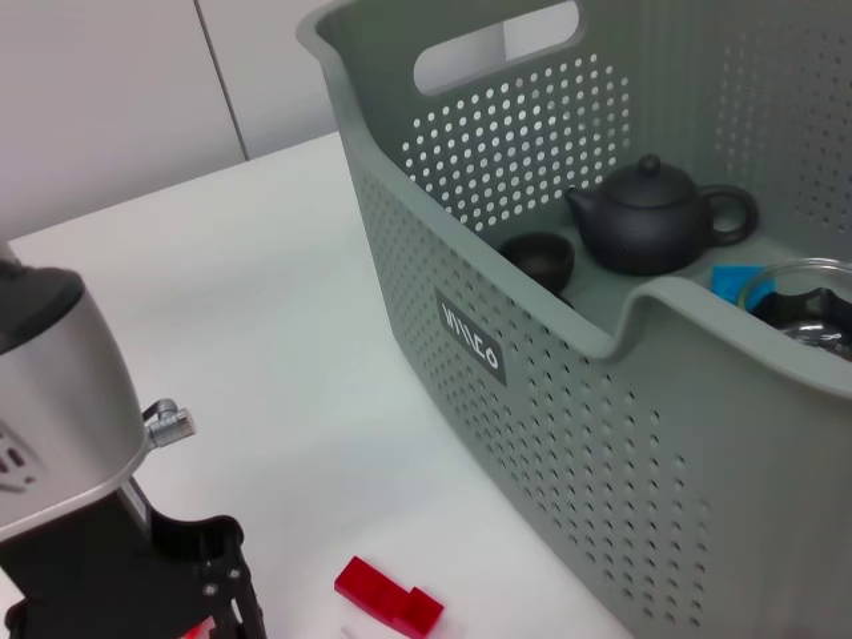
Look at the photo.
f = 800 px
Prompt: For a person standing where the camera is and facing the same way, which hand, right or left, is nearer to the dark clay teapot?
Response: Right.

Prompt: Which side should I shove the dark clay teapot from, right or left, so it slides out of the frame across the more distant side edge?
Response: Right.

